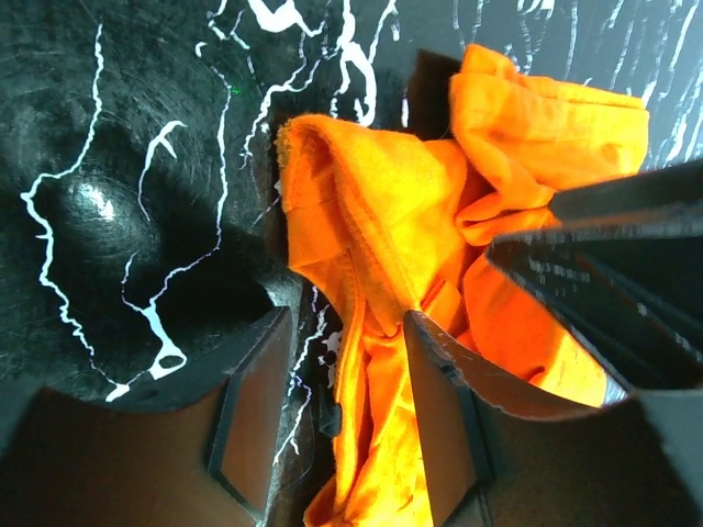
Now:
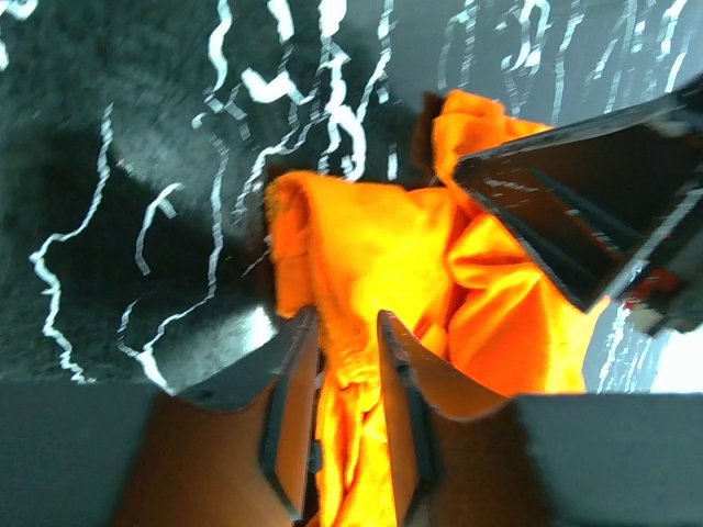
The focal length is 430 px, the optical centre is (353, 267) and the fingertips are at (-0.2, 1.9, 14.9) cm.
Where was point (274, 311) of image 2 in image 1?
[285, 265]
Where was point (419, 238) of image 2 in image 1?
[437, 190]
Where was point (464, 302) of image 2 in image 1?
[474, 260]
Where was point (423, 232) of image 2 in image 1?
[441, 184]
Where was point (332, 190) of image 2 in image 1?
[352, 135]
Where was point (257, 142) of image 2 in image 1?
[262, 78]
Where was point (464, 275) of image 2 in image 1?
[476, 233]
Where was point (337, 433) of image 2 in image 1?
[357, 396]
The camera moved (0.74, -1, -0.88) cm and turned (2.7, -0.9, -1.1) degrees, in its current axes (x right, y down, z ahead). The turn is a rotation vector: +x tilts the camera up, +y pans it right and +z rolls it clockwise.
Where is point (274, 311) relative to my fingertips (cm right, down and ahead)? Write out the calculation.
In image 1: (285, 265)
Lens distortion: small
With the camera's turn undone = (285, 265) rotated by (-2.7, 0.9, 1.1) degrees = (292, 284)
Shift in y = 284 - 311 = -27 px
Pixels from centre = 284 - 267 = 17 px
Depth = (focal length * move down - pixels from centre * move ahead) / shift = (430 * (-1) - 17 * (-0.88)) / (-27) = (-430 - (-14.96)) / (-27) = -415.04 / (-27) = 15.4 cm
Right of the camera = (x - centre x) * depth / focal length = (274 - 353) * 15.4 / 430 = -2.8 cm
Down from the camera = (y - centre y) * depth / focal length = (311 - 267) * 15.4 / 430 = 1.6 cm
Offset = (right, down, depth) - fingertips = (-2.8, 1.6, 15.4) - (-0.2, 1.9, 14.9) = (-2.6, -0.3, 0.5) cm
Between the fingers? maybe
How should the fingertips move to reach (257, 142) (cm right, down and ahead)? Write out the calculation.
In image 1: (262, 78)
Lens distortion: small
With the camera's turn undone = (262, 78) rotated by (-2.7, 0.9, 1.1) degrees = (274, 101)
Shift in y = 101 - 142 = -41 px
Pixels from centre = 101 - 267 = -166 px
Depth = (focal length * move down - pixels from centre * move ahead) / shift = (430 * (-1) - (-166) * (-0.88)) / (-41) = (-430 - 146.08) / (-41) = -576.08 / (-41) = 14.1 cm
Right of the camera = (x - centre x) * depth / focal length = (257 - 353) * 14.1 / 430 = -3.1 cm
Down from the camera = (y - centre y) * depth / focal length = (142 - 267) * 14.1 / 430 = -4.1 cm
Offset = (right, down, depth) - fingertips = (-3.1, -4.1, 14.1) - (-0.2, 1.9, 14.9) = (-2.9, -6.0, -0.8) cm
Between the fingers? no
